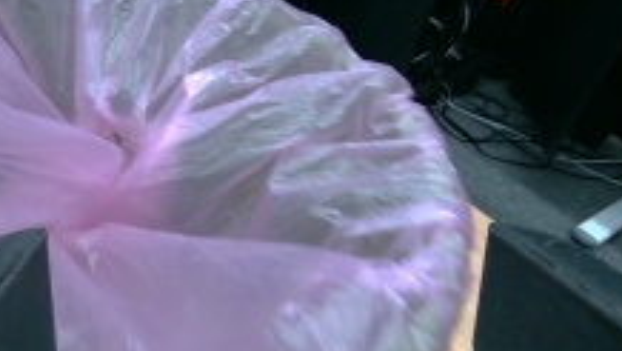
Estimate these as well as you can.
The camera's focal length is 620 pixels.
camera to the pink bag @ (84,164) distance pls
Roughly 16.6 cm
Next: pixel (543,164) or pixel (292,12), which is closer to the camera?
Pixel (292,12)
Which is at less depth: pixel (398,35) or pixel (352,309)?
Pixel (352,309)
I want to know how far pixel (398,195) is from the camera.
Roughly 16.6 cm
Judging from the image, how far is pixel (166,161) from the pink bag @ (84,164)?
Roughly 2.5 cm
Work out how far pixel (166,161) is from the camera's viewpoint.
Roughly 18.0 cm
